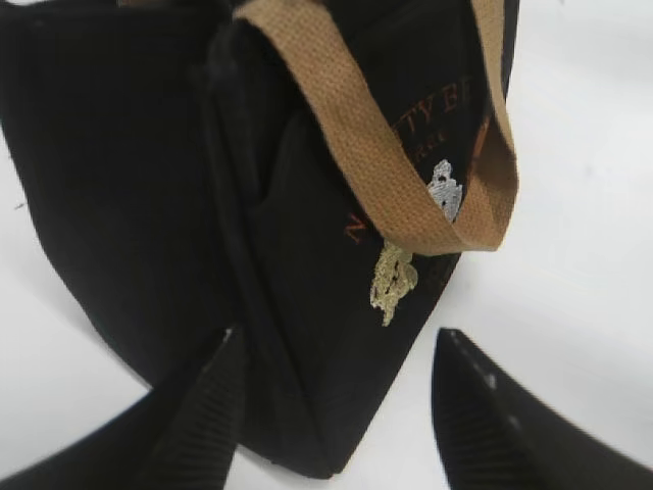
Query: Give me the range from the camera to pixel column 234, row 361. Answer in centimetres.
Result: It's roughly 10.7 centimetres from the lens.
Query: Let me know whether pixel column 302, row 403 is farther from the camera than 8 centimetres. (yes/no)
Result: yes
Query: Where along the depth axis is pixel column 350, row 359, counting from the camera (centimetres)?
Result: I'd estimate 16.9 centimetres.
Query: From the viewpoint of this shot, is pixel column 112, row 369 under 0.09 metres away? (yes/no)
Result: no
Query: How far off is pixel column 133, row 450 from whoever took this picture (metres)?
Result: The depth is 0.070 metres.
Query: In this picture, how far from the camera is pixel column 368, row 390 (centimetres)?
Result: It's roughly 18.6 centimetres from the lens.
